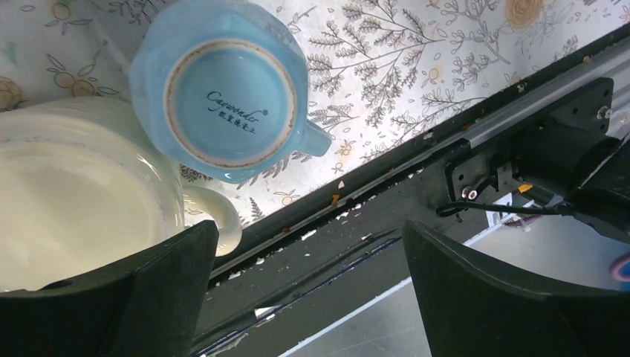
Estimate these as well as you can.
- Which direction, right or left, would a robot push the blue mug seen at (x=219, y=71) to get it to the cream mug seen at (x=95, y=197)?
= left
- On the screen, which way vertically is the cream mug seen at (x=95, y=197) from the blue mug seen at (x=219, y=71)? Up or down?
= down
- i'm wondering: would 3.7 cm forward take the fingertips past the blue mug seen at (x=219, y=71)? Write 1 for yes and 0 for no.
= 1
